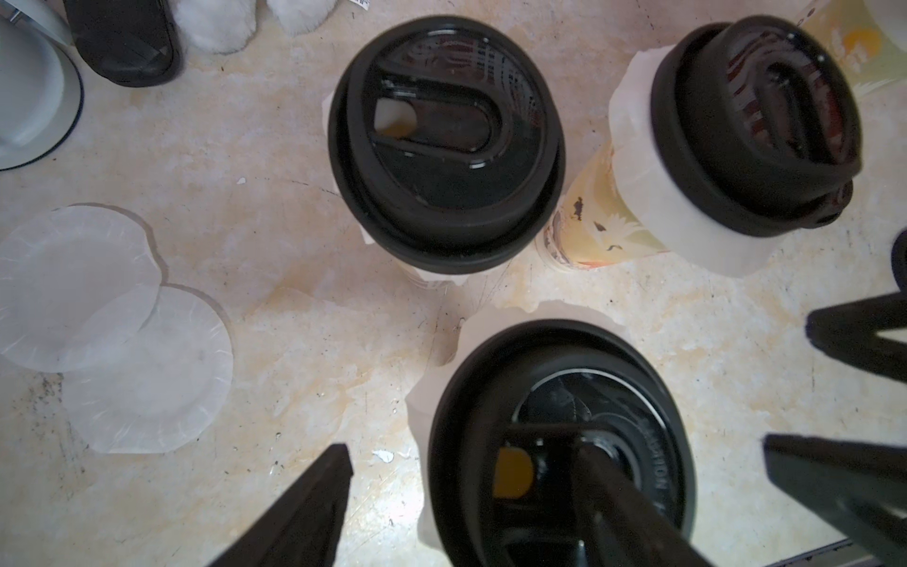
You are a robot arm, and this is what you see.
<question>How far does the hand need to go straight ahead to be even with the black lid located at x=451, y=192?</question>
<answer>0.041 m</answer>
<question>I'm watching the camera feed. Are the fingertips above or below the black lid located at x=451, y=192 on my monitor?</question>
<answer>below</answer>
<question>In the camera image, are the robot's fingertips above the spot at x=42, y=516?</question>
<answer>yes</answer>
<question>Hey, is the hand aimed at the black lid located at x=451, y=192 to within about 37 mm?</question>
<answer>no</answer>
